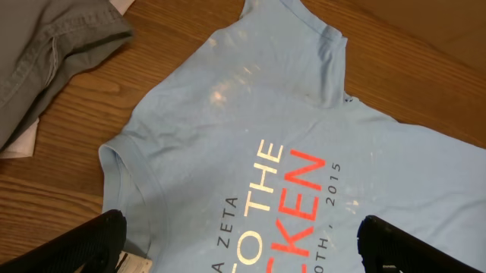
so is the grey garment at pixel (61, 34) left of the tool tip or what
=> yes
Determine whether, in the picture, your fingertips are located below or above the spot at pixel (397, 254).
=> above
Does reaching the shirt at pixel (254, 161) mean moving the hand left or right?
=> right
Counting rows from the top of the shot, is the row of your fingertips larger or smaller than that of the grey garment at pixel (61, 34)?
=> larger
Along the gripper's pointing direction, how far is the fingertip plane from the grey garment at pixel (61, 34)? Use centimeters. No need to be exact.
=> 16 cm
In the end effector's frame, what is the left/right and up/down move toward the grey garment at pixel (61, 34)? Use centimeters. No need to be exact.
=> 16 cm to the left, then 6 cm up
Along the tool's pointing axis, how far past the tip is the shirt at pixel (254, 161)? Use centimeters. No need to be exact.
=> 20 cm
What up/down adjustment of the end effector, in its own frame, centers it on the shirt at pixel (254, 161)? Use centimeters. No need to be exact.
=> 9 cm down
